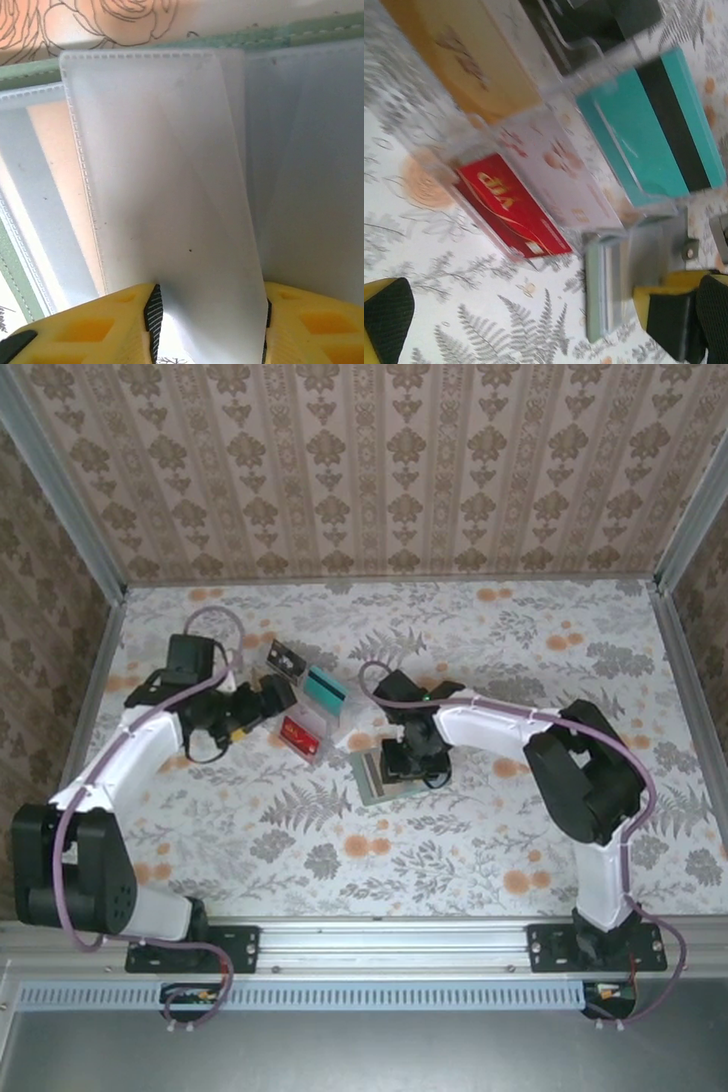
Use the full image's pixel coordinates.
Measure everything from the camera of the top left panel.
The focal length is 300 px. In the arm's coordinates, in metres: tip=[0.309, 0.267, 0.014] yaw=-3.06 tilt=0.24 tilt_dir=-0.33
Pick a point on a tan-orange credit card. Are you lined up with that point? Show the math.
Tan-orange credit card: at (63, 197)
Where the gripper would land: (208, 294)
Gap right in the picture ≈ -0.049 m
Gap up in the picture ≈ 0.029 m
Picture right, in the arm's axes = (cos(yaw), sin(yaw)) = (cos(-3.06), sin(-3.06)) = (-0.997, -0.082)
Picture up, in the arm's axes = (-sin(yaw), cos(yaw)) = (0.082, -0.997)
Move = gap right × picture right + gap up × picture up = -0.049 × (-0.997, -0.082) + 0.029 × (0.082, -0.997) = (0.051, -0.025) m
New position = tip + move = (0.309, 0.267) + (0.051, -0.025) = (0.360, 0.242) m
Length of the move = √(0.051² + (-0.025)²) = 0.057 m
Lined up (within 0.02 m)? 0.057 ≥ 0.02, so no
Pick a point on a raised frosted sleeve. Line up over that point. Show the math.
Raised frosted sleeve: at (164, 168)
Where the gripper would land: (208, 294)
Gap right in the picture ≈ -0.012 m
Gap up in the picture ≈ 0.042 m
Picture right, in the arm's axes = (cos(yaw), sin(yaw)) = (cos(-3.06), sin(-3.06)) = (-0.997, -0.082)
Picture up, in the arm's axes = (-sin(yaw), cos(yaw)) = (0.082, -0.997)
Move = gap right × picture right + gap up × picture up = -0.012 × (-0.997, -0.082) + 0.042 × (0.082, -0.997) = (0.015, -0.041) m
New position = tip + move = (0.309, 0.267) + (0.015, -0.041) = (0.324, 0.226) m
Length of the move = √(0.015² + (-0.041)²) = 0.044 m
Lined up already (within 0.02 m)? 0.044 ≥ 0.02, so no
